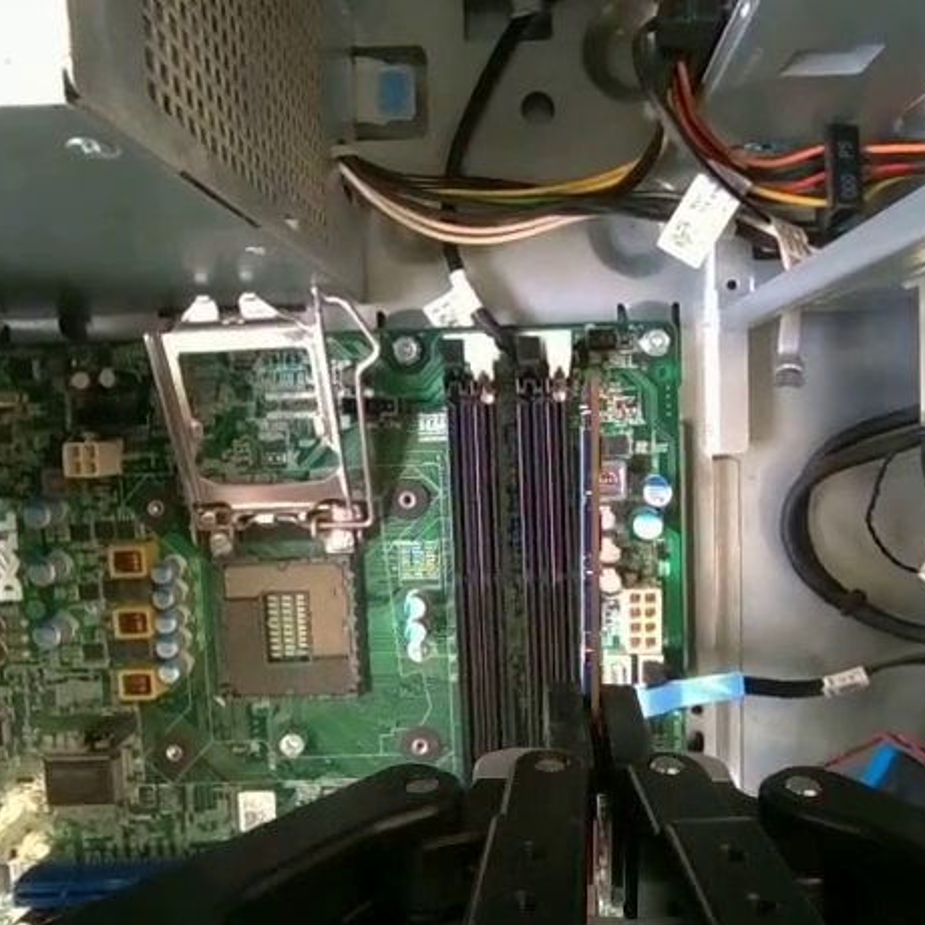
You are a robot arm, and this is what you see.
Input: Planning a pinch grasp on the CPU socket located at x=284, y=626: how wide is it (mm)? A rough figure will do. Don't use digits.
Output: forty millimetres
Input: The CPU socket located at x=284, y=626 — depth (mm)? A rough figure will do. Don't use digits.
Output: two hundred thirty-six millimetres
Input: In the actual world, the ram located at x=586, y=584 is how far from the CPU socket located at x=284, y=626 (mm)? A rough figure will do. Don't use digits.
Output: ninety-one millimetres
